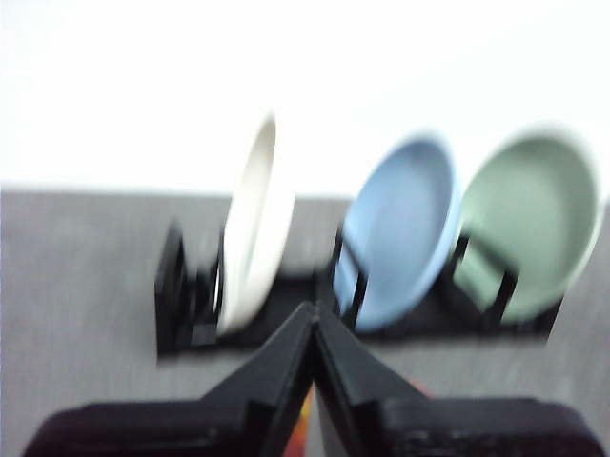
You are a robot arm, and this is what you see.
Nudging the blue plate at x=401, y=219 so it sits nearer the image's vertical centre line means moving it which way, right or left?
left

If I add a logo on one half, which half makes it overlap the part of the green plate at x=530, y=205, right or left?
right

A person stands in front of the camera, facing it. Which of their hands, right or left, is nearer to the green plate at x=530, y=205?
left

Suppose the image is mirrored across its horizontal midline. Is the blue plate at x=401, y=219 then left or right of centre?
right

